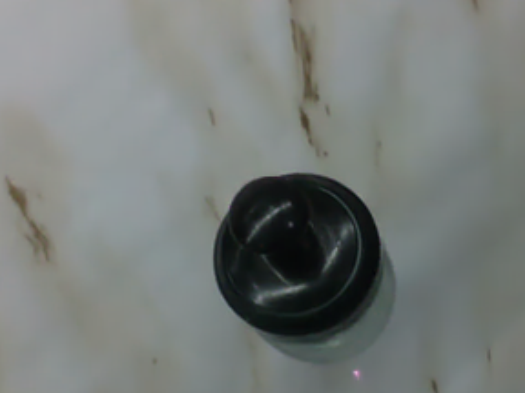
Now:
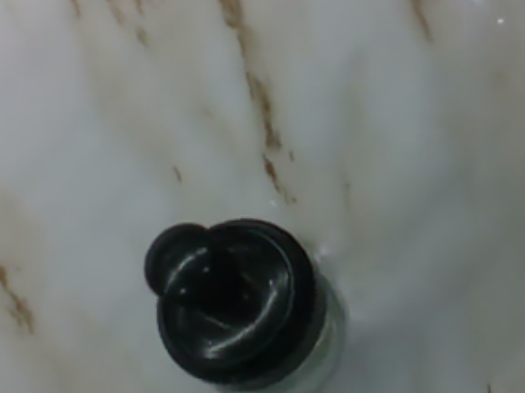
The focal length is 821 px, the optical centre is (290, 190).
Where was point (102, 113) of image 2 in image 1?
[141, 45]
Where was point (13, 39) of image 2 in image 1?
out of view
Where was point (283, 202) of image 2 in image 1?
[314, 155]
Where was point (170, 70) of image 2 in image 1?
[215, 8]
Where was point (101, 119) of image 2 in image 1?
[139, 51]
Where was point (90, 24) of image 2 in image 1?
out of view
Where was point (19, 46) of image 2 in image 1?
out of view
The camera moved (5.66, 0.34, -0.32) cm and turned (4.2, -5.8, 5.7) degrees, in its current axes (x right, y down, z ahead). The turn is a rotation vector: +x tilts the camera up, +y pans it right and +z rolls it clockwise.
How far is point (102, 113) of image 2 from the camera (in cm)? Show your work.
In image 1: (141, 45)
Lens distortion: small
Corrected for the turn = (141, 45) rotated by (-4.2, 5.8, -5.7) degrees = (216, 119)
Parallax in x = 216 - 102 = 114 px
Pixels from centre = 216 - 290 = -74 px
Depth = (focal length · move right - pixels from centre · move ahead) / parallax = (821 · 5.66 - (-74) · (-0.32)) / 114 = (4646.86 - 23.68) / 114 = 4623.18 / 114 = 40.6 cm
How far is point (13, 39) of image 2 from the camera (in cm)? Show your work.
In image 1: out of view, so can't triangulate
Depth by eye ≈ 40.5 cm
